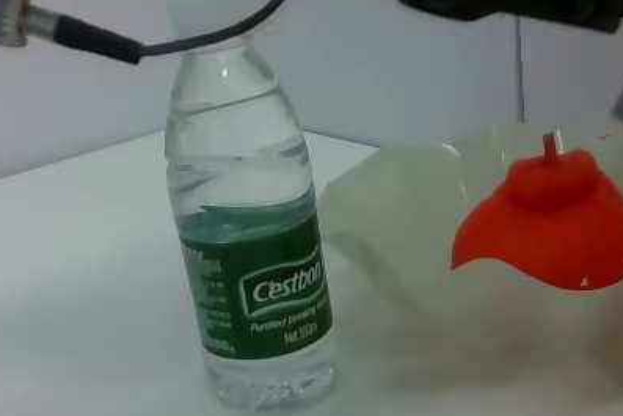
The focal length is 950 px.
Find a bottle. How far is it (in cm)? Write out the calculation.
Pixel: (239, 159)
Edges: (219, 44), (276, 408)
Size in the image = √((276 - 219)² + (408 - 44)²) = 368 px
Actual size ≈ 15.7 cm
Distance from the camera = focal length × actual size / size in the image = 950 × 15.7 / 368 = 40.5 cm
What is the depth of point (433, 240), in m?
0.535
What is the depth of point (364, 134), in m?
0.779
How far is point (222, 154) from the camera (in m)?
0.374
